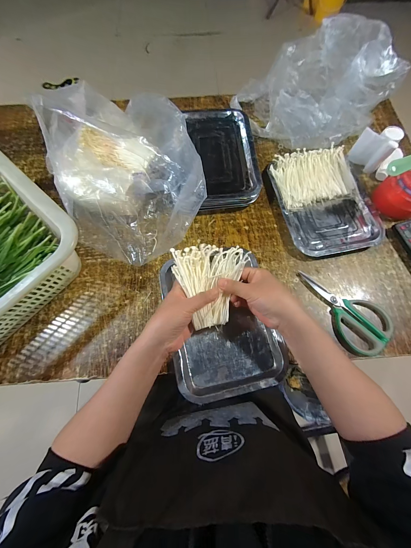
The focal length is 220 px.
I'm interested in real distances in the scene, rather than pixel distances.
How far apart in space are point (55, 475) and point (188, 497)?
16.7 cm

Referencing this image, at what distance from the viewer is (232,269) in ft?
1.17

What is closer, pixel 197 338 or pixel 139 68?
pixel 197 338

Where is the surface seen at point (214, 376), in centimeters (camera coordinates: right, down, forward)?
(1.6, 17.2, 37.4)

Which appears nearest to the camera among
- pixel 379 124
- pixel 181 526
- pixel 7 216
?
pixel 181 526

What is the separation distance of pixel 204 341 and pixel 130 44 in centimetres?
233.5

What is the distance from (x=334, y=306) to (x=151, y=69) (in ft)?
7.34

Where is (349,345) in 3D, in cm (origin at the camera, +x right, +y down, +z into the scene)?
(24.8, 12.3, 38.4)

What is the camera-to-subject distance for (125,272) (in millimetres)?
440

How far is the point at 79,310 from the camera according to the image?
0.42m

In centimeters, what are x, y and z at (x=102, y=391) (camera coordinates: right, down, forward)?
(-13.8, 15.8, 29.9)

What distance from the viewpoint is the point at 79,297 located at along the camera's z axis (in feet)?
1.40

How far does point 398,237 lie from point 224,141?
0.42 meters

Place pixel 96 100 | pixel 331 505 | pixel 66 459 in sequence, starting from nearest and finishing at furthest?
pixel 331 505
pixel 66 459
pixel 96 100

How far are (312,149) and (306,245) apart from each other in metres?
0.24

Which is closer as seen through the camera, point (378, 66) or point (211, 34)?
point (378, 66)

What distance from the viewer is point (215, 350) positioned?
38.9 cm

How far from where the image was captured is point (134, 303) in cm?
42.1

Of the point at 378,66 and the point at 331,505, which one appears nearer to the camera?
the point at 331,505

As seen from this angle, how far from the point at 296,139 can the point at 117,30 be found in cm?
208.7

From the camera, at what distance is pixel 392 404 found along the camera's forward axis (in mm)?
284

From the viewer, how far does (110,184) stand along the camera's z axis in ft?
1.28

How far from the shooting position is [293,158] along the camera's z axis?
0.50 metres
